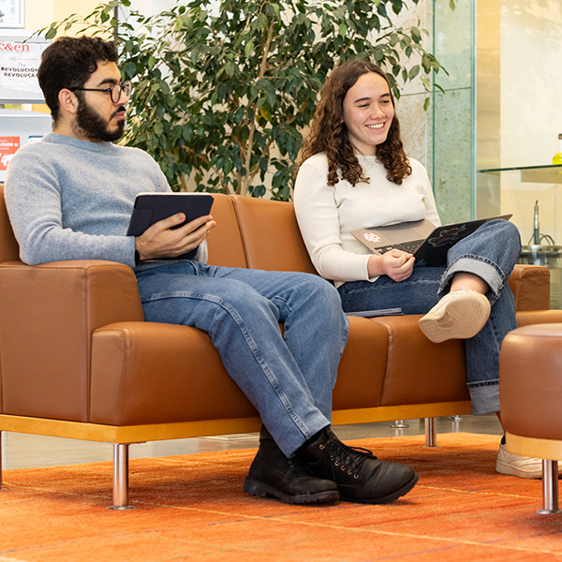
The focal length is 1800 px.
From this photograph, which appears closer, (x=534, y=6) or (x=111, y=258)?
(x=111, y=258)

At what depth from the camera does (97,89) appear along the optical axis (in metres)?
4.64

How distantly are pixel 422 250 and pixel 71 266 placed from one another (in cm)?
134

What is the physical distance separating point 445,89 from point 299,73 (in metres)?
1.31

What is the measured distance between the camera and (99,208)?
14.6ft

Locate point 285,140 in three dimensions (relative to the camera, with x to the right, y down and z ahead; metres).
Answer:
(0.02, -0.59, 7.47)

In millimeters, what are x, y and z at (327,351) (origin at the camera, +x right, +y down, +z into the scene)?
(106, 162, 4129)

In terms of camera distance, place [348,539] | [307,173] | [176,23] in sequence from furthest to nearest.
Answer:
1. [176,23]
2. [307,173]
3. [348,539]

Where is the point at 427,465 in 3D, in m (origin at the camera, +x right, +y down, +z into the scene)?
(0.42, 0.53, 5.14)

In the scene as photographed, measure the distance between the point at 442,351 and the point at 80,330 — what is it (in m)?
1.32

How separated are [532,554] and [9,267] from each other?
68.6 inches

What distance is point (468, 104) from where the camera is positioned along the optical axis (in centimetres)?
819

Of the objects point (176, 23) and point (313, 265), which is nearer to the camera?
point (313, 265)

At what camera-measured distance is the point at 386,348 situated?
15.6ft

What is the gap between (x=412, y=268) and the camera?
510 centimetres

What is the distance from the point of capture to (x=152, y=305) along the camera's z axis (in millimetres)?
4264

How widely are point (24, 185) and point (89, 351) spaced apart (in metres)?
0.50

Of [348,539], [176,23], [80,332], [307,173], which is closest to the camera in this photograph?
[348,539]

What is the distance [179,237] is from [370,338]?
2.36 feet

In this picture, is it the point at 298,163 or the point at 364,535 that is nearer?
the point at 364,535

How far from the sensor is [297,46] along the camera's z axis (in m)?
7.62

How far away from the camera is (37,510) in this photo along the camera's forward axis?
385 centimetres

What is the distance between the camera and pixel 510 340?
137 inches
